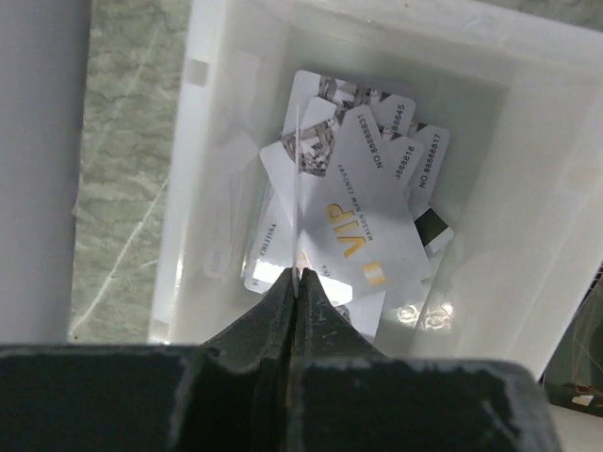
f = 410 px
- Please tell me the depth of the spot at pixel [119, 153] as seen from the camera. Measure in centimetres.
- Roughly 21.6 centimetres
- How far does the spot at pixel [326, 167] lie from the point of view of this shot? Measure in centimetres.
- Roughly 18.3 centimetres
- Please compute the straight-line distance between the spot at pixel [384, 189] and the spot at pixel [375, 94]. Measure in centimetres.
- Roughly 4.1 centimetres
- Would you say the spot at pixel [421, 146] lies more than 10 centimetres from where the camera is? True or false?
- True
